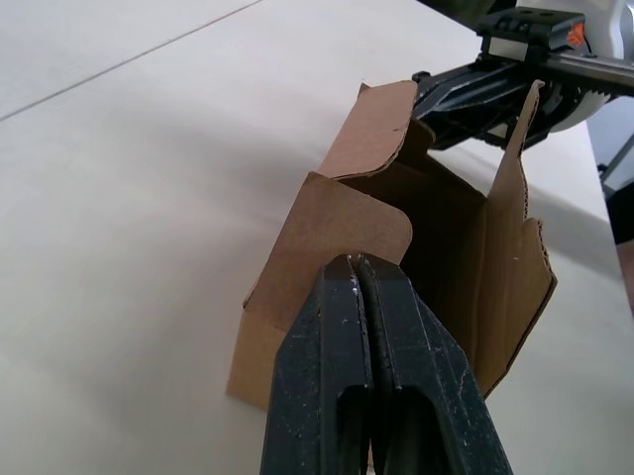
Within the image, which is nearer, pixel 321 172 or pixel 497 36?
pixel 321 172

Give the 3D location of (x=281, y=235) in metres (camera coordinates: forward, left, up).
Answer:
(0.100, 0.009, 0.000)

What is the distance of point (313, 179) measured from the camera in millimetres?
101

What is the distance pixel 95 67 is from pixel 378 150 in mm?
238

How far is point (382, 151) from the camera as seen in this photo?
10.5 cm

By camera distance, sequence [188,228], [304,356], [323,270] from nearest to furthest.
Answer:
[304,356] → [323,270] → [188,228]

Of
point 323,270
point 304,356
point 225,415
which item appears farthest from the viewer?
point 225,415

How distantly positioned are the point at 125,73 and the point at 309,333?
10.58 inches

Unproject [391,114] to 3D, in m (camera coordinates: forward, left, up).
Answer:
(0.116, -0.022, 0.037)

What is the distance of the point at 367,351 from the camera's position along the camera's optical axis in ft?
0.200

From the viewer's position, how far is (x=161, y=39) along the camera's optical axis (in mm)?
299

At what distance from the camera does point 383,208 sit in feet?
0.318

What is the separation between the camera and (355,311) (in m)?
0.068

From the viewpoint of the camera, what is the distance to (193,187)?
214mm

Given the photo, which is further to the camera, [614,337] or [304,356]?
[614,337]

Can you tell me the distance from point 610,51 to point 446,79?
3.71 inches

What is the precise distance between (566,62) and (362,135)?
0.104 metres

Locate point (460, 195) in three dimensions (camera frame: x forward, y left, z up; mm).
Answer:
(161, -59, 17)

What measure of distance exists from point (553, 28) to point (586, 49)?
2.7cm

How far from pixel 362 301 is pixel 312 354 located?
1.6cm

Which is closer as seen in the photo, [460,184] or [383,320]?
[383,320]

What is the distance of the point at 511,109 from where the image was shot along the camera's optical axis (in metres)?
0.160

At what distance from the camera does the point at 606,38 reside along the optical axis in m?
0.178
